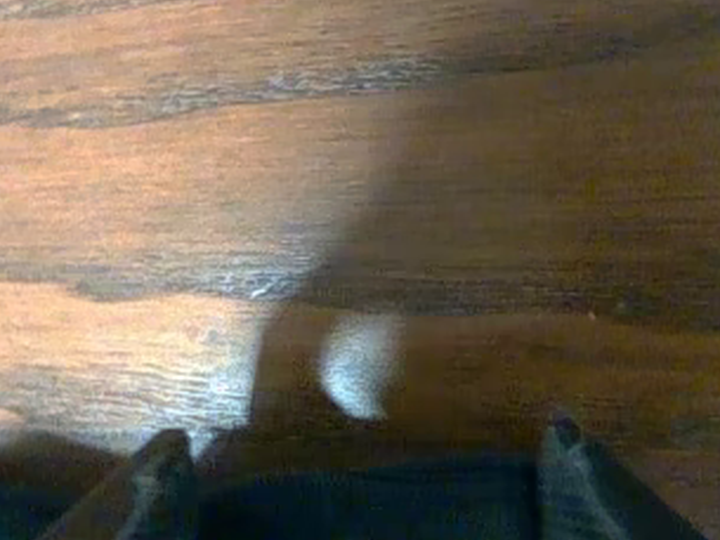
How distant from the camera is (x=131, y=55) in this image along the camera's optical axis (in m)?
0.11

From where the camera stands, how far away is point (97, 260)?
115mm

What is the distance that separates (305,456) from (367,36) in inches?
2.29

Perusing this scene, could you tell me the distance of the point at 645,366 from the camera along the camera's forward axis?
0.10 meters

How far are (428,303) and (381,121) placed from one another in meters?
0.03

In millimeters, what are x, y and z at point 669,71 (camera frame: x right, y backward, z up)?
(37, -89, 23)

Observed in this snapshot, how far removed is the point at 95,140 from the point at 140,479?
5.3 cm

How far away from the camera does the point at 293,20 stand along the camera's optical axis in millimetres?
101

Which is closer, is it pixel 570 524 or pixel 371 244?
pixel 570 524

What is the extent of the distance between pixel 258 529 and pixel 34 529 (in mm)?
39

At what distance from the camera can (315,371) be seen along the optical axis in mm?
107

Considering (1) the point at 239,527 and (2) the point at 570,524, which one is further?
(1) the point at 239,527

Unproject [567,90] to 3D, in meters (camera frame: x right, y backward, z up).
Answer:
(0.025, -0.092, 0.022)

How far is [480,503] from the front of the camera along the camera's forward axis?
0.10 m

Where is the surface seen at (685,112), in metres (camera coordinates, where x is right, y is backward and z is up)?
(0.039, -0.089, 0.019)

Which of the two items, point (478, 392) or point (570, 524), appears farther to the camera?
point (478, 392)

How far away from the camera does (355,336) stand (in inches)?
4.12

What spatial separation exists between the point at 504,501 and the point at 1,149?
8.9cm

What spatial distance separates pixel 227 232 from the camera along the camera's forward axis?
108 millimetres

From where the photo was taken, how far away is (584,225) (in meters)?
0.09

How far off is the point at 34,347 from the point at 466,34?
8.1 cm
